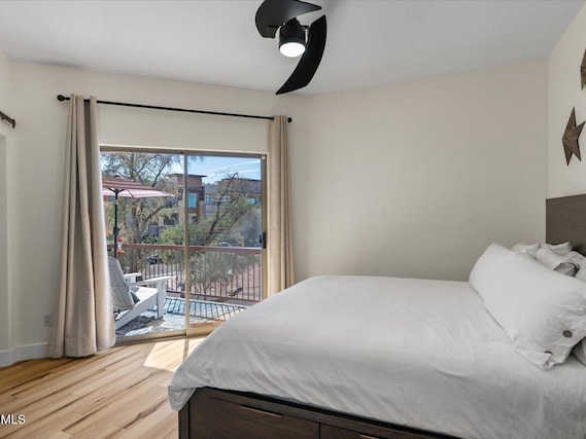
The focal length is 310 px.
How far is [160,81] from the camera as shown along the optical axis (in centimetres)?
308

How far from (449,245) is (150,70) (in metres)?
3.32

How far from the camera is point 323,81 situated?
322 cm

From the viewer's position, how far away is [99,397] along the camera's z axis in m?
2.09

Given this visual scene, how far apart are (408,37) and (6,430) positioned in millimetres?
3735

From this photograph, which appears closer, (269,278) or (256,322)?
(256,322)

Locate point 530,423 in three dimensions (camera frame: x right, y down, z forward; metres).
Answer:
(0.79, 0.68, 1.08)

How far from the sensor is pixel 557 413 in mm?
1062

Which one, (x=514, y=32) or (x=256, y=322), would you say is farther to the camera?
(x=514, y=32)

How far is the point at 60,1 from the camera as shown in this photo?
1.96m

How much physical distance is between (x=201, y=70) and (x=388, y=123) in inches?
76.4

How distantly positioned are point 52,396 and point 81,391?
178 millimetres

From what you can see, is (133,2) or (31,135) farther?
(31,135)

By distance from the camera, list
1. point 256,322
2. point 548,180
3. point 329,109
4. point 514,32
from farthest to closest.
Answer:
point 329,109 → point 548,180 → point 514,32 → point 256,322

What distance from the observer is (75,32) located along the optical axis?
7.46 feet

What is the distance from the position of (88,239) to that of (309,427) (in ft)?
8.08

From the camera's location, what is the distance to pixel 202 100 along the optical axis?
3.23m

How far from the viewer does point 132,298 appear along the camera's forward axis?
3.19m

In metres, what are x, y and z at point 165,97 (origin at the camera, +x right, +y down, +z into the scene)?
(-1.29, -1.23, 3.09)

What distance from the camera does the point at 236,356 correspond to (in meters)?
1.46

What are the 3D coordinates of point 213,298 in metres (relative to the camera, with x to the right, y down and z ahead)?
(-0.88, 0.88, 3.42)

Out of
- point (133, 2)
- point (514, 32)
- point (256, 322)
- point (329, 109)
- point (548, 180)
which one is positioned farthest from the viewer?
point (329, 109)

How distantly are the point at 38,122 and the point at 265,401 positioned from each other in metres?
3.06
